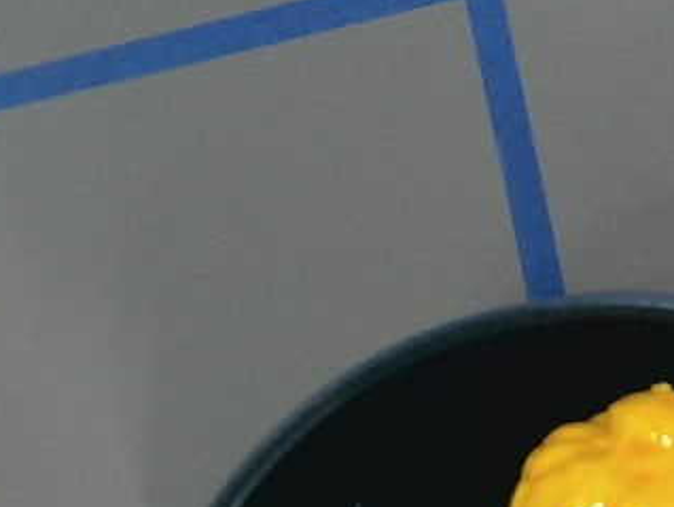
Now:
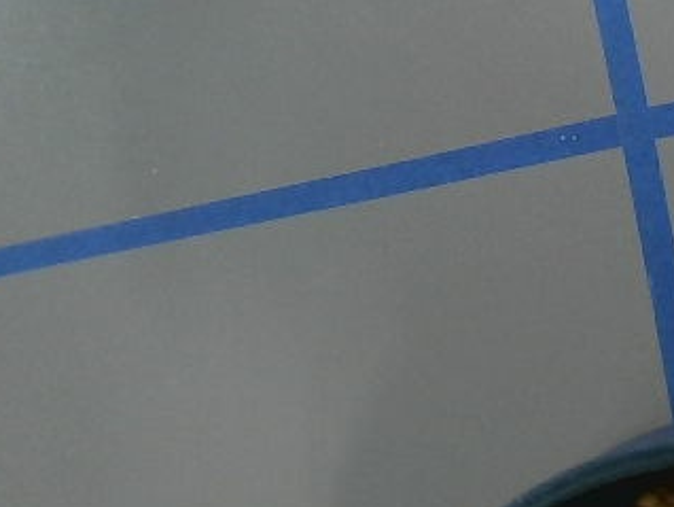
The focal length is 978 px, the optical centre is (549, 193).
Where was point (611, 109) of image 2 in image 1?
out of view
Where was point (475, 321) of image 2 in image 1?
[303, 202]
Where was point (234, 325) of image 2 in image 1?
[19, 220]
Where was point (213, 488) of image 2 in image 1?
[3, 409]
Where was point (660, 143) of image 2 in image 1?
out of view
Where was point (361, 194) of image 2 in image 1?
[164, 61]
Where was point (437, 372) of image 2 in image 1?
[261, 262]
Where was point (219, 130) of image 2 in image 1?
out of view
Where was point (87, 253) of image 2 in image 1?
out of view
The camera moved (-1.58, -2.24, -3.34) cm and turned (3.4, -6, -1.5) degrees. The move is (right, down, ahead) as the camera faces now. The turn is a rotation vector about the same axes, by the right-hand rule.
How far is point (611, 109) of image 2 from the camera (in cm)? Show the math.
Same point in image 1: out of view, so can't triangulate
Estimated depth ≈ 29.7 cm
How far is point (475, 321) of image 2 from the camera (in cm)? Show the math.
Same point in image 1: (303, 202)
Lens distortion: small
Without the rotation = (303, 202) rotated by (-3.4, 6, 1.5) degrees = (408, 254)
Parallax in x = 408 - 475 = -67 px
Pixels from centre = 408 - 549 = -141 px
Depth = (focal length × move right - pixels from centre × move ahead) / parallax = (978 × (-1.58) - (-141) × (-3.34)) / (-67) = (-1545.24 - 470.94) / (-67) = -2016.18 / (-67) = 30.1 cm
